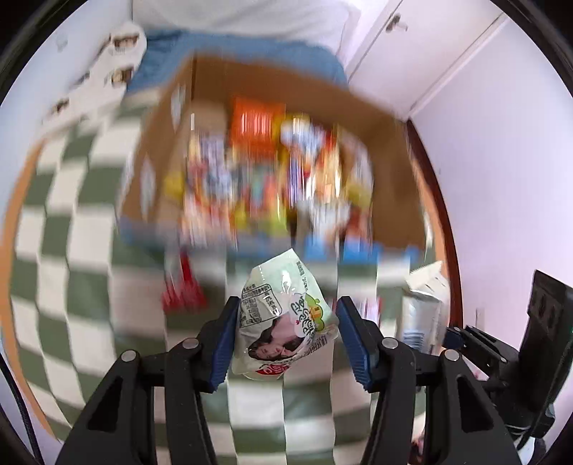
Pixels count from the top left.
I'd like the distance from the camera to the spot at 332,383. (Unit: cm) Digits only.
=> 29.3
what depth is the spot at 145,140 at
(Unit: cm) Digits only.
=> 15.7
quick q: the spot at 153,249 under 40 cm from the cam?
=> yes
